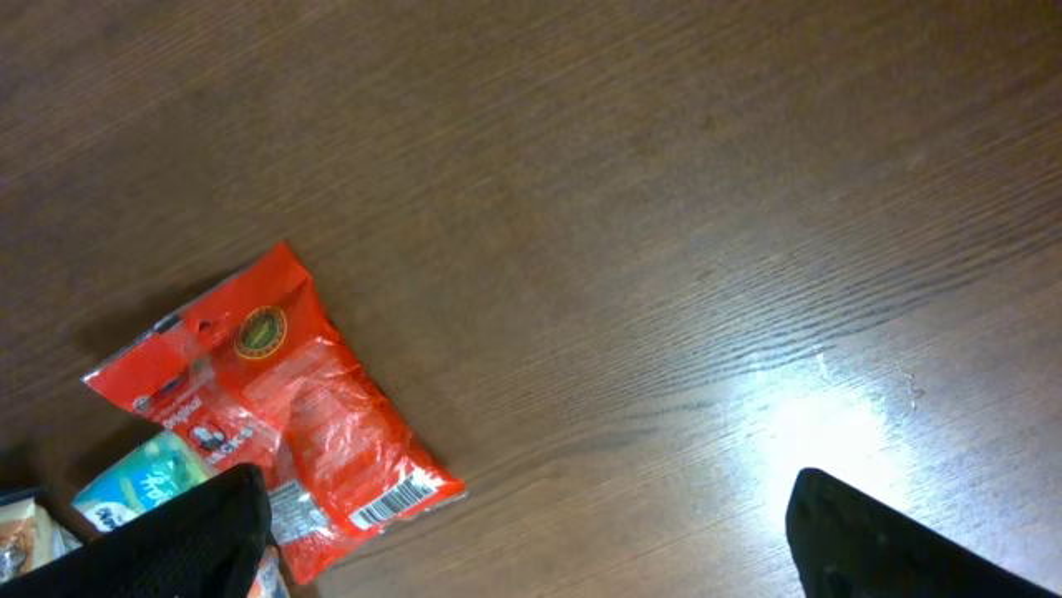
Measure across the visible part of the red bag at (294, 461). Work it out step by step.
True span ≈ 15.4 cm
Edges: (183, 308), (356, 546)
Apparent span = sqrt((356 - 183)^2 + (546 - 308)^2) = 294 px
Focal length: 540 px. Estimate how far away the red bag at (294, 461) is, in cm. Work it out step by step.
Distance from the camera = focal length * true span / apparent span = 540 * 15.4 / 294 = 28.3 cm
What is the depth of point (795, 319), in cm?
30.2
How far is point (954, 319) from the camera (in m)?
0.305
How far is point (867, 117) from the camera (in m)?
0.282
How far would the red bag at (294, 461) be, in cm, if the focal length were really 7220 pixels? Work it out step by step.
Distance from the camera = focal length * true span / apparent span = 7220 * 15.4 / 294 = 378.2 cm
